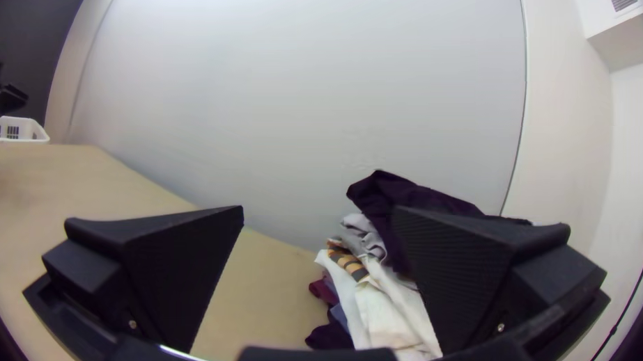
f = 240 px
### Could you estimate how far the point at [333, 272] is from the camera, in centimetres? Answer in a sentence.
The point at [333, 272] lies at roughly 34.9 cm from the camera.

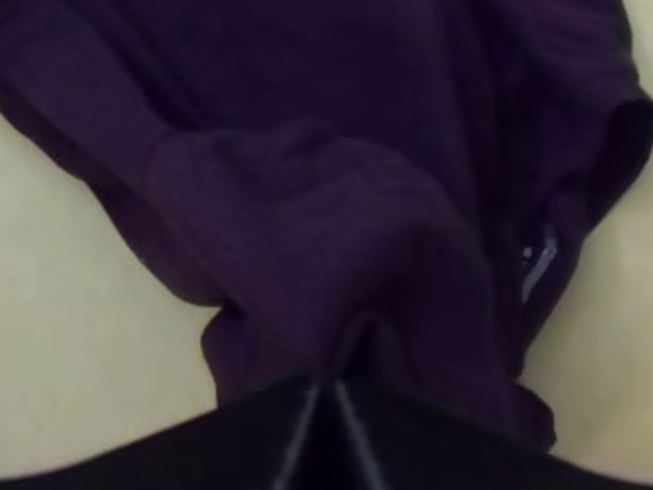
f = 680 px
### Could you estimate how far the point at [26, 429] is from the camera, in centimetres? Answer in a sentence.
The point at [26, 429] lies at roughly 30.6 cm from the camera.

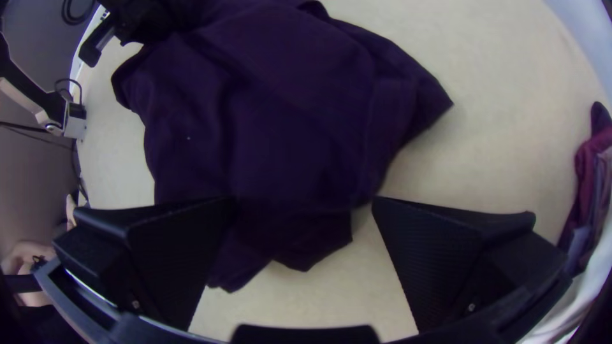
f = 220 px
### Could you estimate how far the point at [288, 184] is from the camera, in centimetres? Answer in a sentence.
The point at [288, 184] lies at roughly 12.1 cm from the camera.

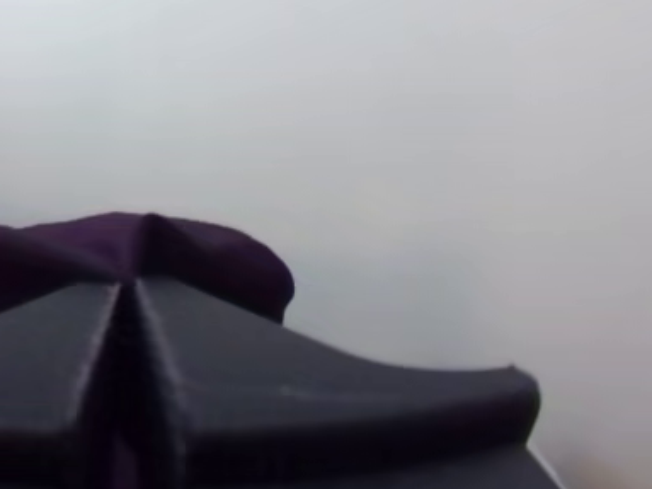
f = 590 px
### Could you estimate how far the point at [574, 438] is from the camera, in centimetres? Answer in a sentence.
The point at [574, 438] lies at roughly 78.8 cm from the camera.

